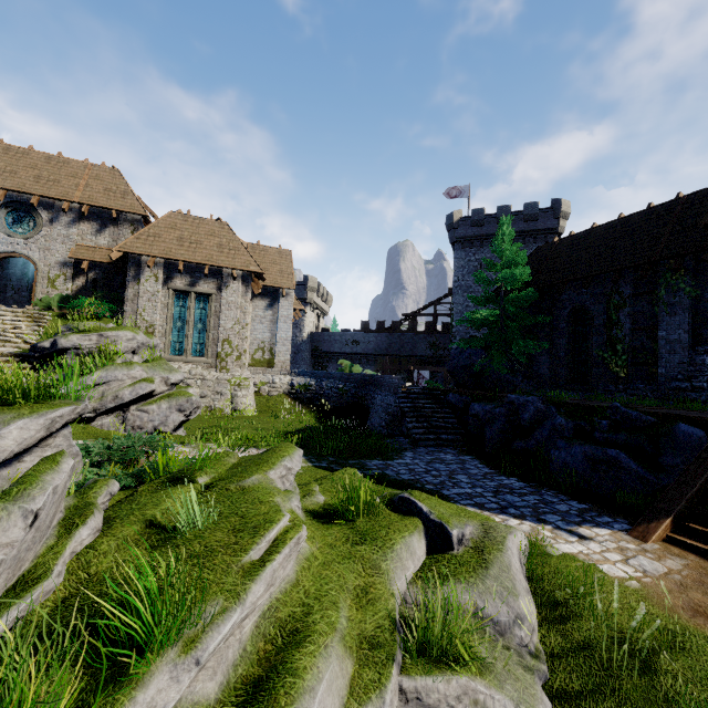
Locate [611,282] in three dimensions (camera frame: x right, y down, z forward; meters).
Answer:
(11.81, -3.28, 16.25)

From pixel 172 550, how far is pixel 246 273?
1749 centimetres

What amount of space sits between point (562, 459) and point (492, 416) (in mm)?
3784

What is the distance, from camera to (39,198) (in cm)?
1858

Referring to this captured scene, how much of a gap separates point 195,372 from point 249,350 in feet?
15.5

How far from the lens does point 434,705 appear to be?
3.49 m

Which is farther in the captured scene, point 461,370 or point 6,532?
point 461,370

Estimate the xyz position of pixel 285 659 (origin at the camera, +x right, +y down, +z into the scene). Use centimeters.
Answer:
(-62, 279, 323)

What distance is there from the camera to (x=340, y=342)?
146 ft

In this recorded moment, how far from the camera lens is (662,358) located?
46.6ft

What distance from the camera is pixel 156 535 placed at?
4.52 m

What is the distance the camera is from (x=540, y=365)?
19375 millimetres

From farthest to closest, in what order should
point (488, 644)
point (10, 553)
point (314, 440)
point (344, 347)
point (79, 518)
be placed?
point (344, 347)
point (314, 440)
point (79, 518)
point (488, 644)
point (10, 553)

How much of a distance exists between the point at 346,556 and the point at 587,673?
3.06 m

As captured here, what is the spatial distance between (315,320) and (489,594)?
46.8 m

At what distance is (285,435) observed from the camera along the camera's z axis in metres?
14.3

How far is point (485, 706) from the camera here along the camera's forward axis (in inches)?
137

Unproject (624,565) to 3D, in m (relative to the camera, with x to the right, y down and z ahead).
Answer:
(4.25, 3.33, 5.56)

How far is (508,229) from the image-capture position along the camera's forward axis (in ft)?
62.1

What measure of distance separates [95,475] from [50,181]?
2056 centimetres

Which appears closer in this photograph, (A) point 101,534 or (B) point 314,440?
(A) point 101,534

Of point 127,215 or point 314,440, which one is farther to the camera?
point 127,215

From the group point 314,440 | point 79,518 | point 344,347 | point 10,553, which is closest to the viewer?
point 10,553
